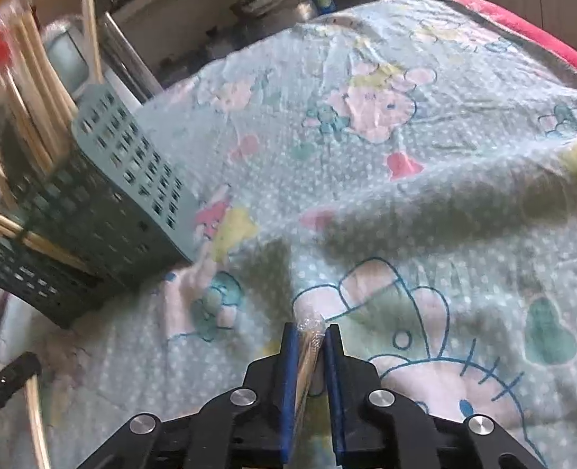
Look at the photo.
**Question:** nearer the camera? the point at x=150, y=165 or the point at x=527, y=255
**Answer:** point at x=527, y=255

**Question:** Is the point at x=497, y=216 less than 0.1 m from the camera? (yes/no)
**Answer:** No.

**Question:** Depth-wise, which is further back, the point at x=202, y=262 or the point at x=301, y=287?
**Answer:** point at x=202, y=262

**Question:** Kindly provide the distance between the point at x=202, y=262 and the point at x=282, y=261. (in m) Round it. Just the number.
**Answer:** 0.06

